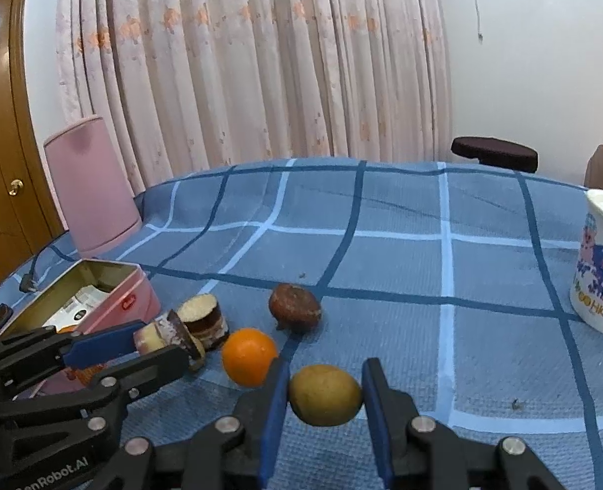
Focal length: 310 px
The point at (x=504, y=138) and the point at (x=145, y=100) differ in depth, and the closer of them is the point at (x=145, y=100).
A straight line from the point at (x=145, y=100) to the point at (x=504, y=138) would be 2363mm long.
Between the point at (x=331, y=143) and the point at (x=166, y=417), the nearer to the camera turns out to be the point at (x=166, y=417).
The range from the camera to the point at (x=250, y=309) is 243mm.
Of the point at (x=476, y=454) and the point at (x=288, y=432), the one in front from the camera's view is the point at (x=476, y=454).
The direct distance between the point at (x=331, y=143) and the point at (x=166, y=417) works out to 1500mm.
